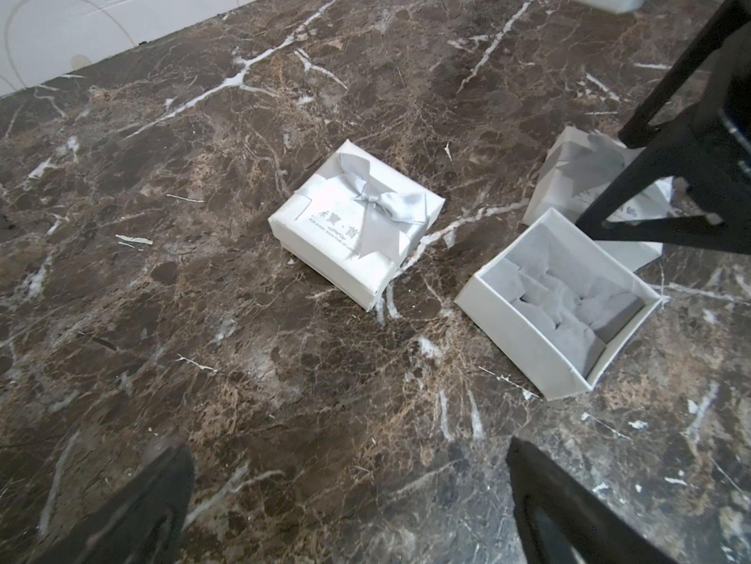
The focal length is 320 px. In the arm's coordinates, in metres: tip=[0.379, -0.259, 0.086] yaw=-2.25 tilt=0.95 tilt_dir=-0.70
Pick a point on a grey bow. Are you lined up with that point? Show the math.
Grey bow: at (384, 227)
Spot straight below the gripper: (345, 458)
Offset right in the picture ~ 0.020 m
Offset up in the picture ~ 0.105 m
Picture right, in the arm's axes = (cos(yaw), sin(yaw)) = (cos(-2.25), sin(-2.25)) = (-0.628, -0.778)
Picture up, in the arm's axes = (-sin(yaw), cos(yaw)) = (0.778, -0.628)
Move = offset right * picture right + offset up * picture up = 0.020 * (-0.628, -0.778) + 0.105 * (0.778, -0.628) = (0.069, -0.082) m
Target = tip + move = (0.379, -0.259) + (0.069, -0.082) = (0.448, -0.341) m
Length of the move = sqrt(0.069**2 + (-0.082)**2) = 0.107 m
Lined up (within 0.02 m)? 0.107 >= 0.02, so no
